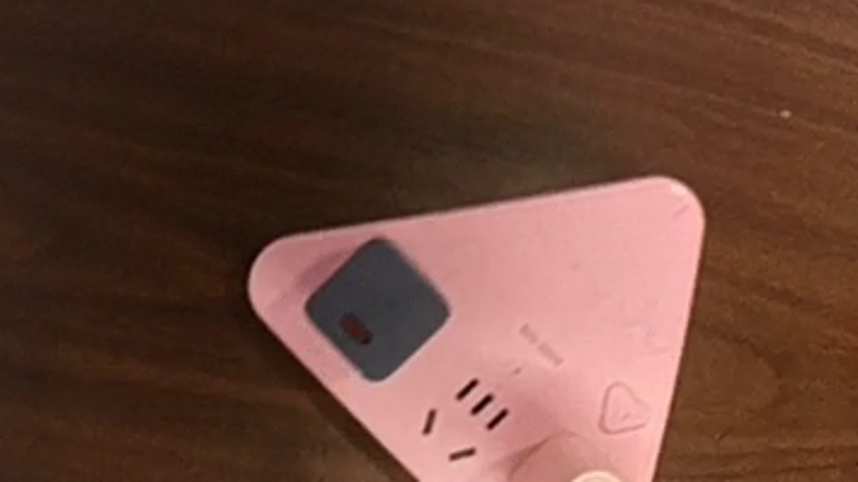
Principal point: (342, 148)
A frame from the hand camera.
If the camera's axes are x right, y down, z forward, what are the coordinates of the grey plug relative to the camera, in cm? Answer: (0.8, 3.9, 19.5)
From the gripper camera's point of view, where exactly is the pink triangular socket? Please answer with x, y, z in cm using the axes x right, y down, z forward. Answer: (4.6, 5.5, 22.4)
